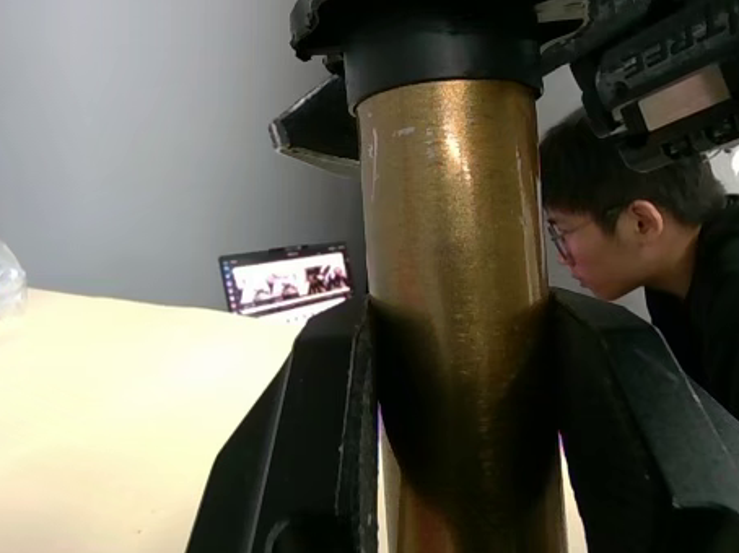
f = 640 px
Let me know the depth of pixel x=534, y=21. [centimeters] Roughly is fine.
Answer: Approximately 8 cm.
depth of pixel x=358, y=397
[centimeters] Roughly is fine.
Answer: About 7 cm.
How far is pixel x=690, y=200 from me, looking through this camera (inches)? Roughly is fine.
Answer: About 31 in.
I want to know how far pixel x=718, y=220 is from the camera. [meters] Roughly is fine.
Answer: It's about 0.78 m away.
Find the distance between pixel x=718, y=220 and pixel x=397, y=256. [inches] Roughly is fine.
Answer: It comes to 32 in.
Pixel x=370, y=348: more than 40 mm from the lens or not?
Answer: yes
